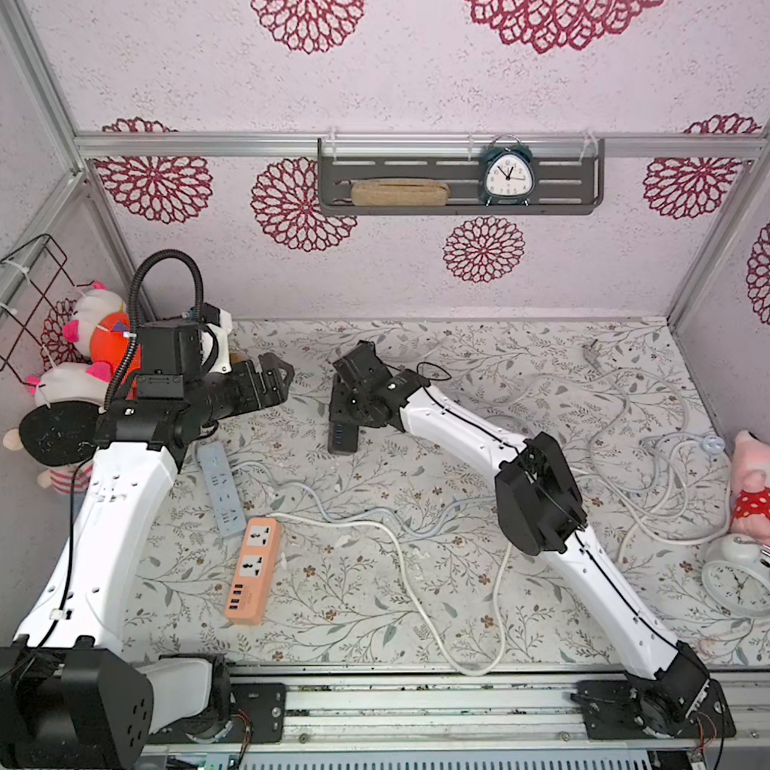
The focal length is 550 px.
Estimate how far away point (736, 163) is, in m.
1.00
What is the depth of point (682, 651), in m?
0.67
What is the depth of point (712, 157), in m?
0.99
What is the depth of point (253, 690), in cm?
76.7
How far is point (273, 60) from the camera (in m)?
0.86
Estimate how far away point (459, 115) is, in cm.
92.8
